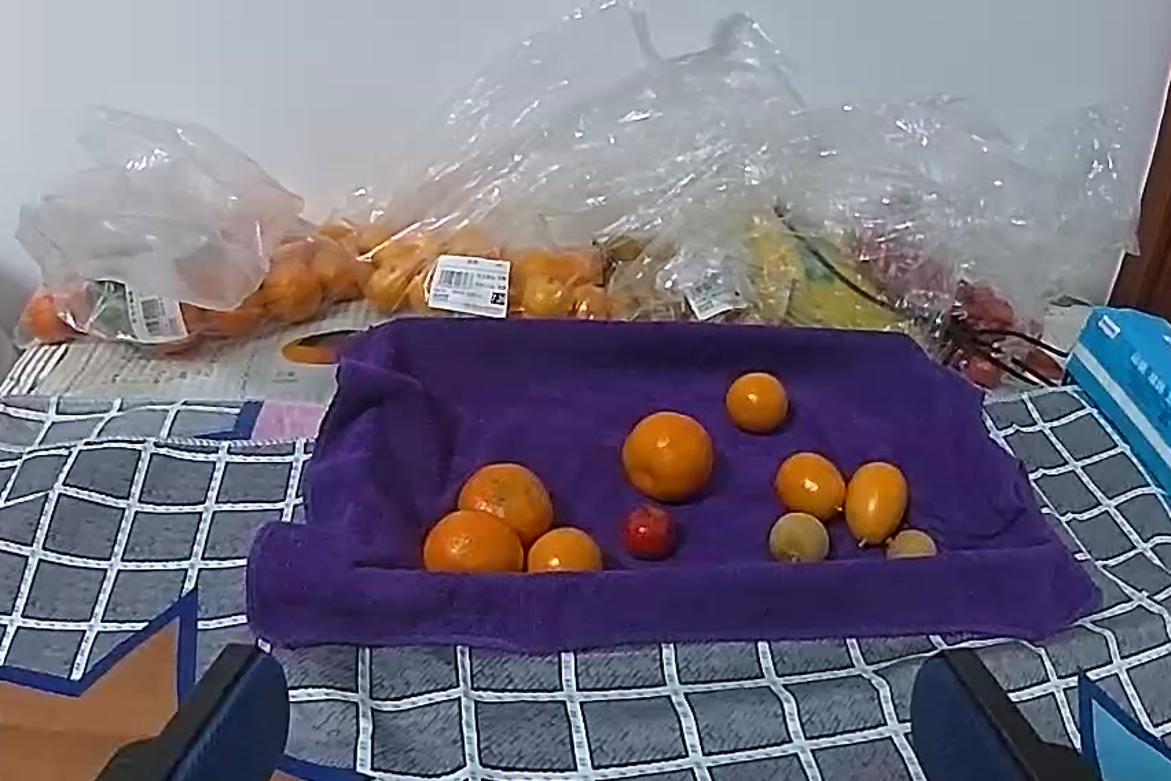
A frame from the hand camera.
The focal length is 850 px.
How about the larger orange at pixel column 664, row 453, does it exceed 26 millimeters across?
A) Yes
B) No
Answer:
A) Yes
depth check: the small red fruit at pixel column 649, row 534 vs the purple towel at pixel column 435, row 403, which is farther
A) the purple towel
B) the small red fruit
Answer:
A) the purple towel
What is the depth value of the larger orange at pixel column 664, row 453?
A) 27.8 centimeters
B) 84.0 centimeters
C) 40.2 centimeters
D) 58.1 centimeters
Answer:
C) 40.2 centimeters
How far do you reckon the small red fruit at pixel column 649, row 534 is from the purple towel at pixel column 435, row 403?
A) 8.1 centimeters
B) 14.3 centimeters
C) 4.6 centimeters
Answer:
B) 14.3 centimeters
